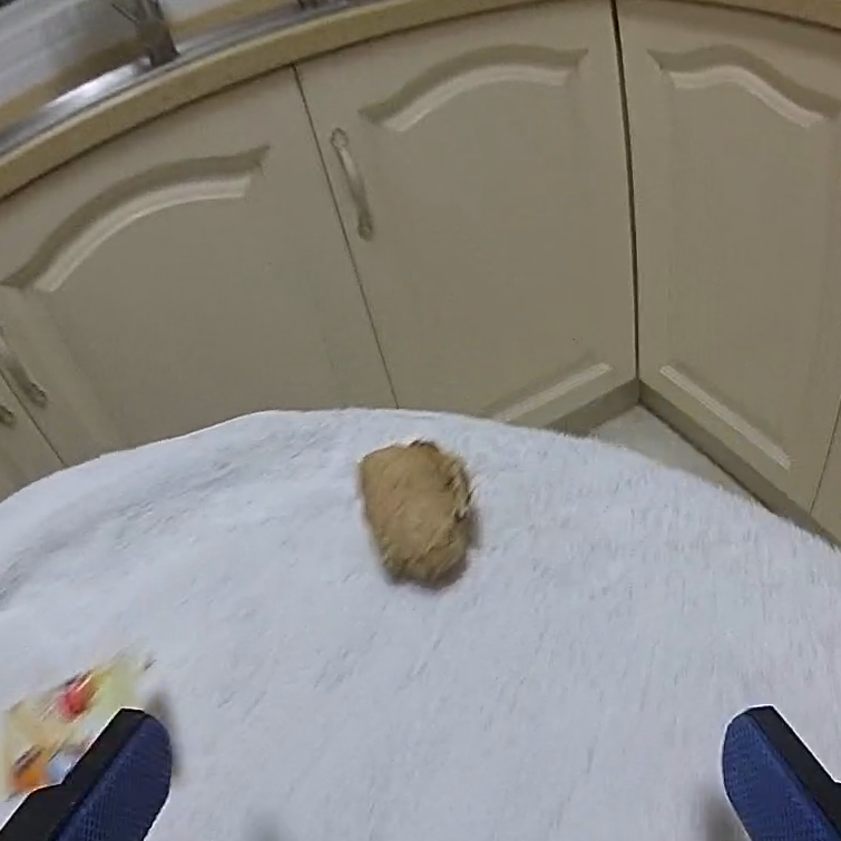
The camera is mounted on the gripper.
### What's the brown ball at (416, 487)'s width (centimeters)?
2.9 centimeters

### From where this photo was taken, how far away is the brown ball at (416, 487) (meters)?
0.183 meters

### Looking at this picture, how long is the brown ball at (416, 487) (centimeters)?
4.0 centimeters

